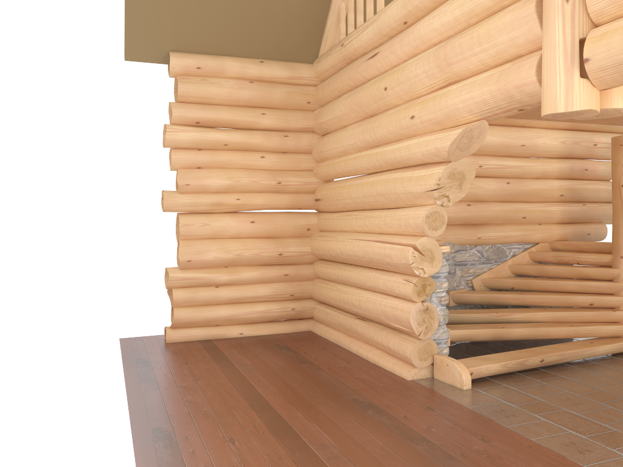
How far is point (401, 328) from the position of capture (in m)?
6.32

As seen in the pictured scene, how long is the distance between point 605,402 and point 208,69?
674 cm

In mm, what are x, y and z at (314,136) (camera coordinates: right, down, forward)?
(45, -1582, 8797)

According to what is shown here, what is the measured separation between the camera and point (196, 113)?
8107 mm

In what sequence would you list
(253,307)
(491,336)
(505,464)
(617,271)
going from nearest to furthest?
(505,464), (491,336), (617,271), (253,307)

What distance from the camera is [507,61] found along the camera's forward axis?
15.6 ft

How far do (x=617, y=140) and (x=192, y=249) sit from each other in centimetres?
618

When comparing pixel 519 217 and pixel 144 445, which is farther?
pixel 519 217

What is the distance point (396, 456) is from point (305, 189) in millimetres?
5350

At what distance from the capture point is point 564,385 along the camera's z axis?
19.1ft

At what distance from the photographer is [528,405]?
17.1 ft

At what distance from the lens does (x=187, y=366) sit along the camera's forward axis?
268 inches

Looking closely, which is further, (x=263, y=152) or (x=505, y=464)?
(x=263, y=152)

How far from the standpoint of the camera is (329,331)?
327 inches

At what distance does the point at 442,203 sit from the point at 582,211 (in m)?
3.85

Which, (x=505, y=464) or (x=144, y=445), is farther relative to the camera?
(x=144, y=445)

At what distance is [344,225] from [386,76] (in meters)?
2.33

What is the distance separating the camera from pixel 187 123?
816 cm

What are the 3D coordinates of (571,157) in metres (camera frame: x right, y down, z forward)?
(4.10, -1.20, 8.51)

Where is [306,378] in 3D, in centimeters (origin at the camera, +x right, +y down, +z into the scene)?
(-5, 168, 623)

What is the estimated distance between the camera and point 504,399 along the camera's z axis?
17.8 feet

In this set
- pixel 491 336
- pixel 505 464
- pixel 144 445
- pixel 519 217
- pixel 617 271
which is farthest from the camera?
pixel 519 217

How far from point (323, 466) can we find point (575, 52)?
3.54 meters
